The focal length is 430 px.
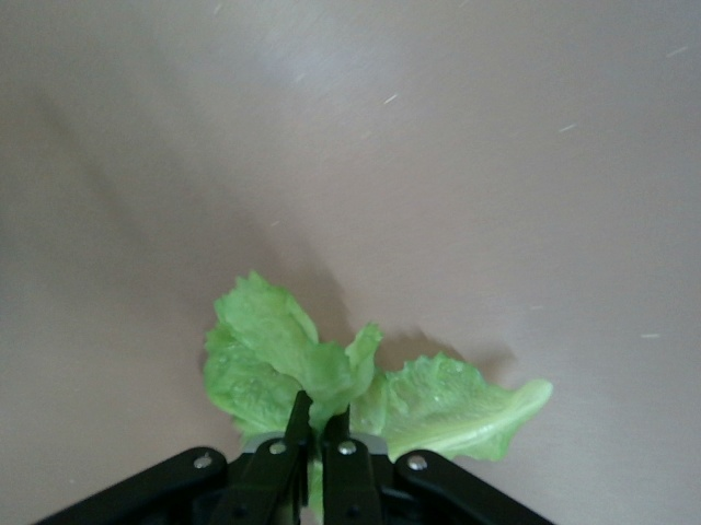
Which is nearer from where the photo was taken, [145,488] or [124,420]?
[145,488]

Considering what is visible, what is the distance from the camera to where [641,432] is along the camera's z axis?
0.202m

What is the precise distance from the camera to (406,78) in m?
0.182

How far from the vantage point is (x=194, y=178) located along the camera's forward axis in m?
0.185

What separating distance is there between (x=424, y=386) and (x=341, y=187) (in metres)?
0.097

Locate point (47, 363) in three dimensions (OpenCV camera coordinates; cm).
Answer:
(-14.0, 4.5, 19.2)

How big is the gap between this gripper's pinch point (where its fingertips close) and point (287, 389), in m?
0.026

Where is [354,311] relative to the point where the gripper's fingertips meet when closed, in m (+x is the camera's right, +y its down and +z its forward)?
(0.011, -0.039, 0.029)

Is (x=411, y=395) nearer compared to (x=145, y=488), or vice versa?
(x=145, y=488)

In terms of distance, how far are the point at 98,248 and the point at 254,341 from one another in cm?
8.2

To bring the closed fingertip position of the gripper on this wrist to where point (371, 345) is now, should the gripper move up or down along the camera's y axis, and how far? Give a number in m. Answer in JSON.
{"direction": "up", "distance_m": 0.024}

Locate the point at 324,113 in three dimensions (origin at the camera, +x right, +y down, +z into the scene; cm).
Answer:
(-1.2, -6.5, 18.3)

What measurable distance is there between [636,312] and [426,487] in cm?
15.2

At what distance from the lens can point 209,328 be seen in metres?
0.191

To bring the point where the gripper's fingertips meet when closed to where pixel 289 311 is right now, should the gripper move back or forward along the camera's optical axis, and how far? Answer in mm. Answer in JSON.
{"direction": "forward", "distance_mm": 25}

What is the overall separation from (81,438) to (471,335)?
187mm

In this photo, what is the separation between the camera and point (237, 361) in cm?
18.0

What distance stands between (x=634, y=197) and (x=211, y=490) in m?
0.203

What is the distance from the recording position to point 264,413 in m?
0.178

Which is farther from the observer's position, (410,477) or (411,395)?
(411,395)

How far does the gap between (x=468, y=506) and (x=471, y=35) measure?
0.582 ft

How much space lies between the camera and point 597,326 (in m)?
0.196

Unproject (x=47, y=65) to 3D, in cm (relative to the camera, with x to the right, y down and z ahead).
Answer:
(-13.0, -8.5, 17.9)

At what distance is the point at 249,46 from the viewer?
7.06 inches

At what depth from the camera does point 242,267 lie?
18.9cm
